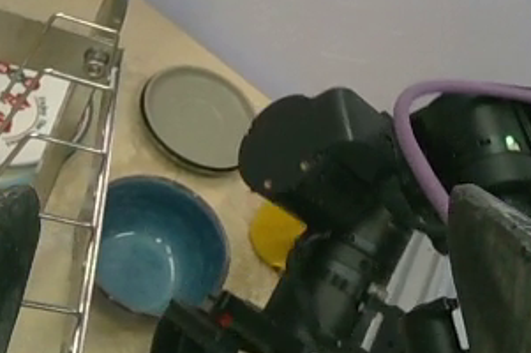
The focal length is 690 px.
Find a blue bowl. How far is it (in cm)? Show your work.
Location: (163, 246)
Edge pixels: (156, 316), (174, 182)
Size in pixels = sqrt((174 - 156)**2 + (316 - 182)**2) = 135 px
Real size ~ 12.3 cm
Depth = focal length * real size / size in pixels = 690 * 12.3 / 135 = 62.9 cm
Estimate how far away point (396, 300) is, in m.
0.780
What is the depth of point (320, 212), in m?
0.364
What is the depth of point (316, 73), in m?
0.892
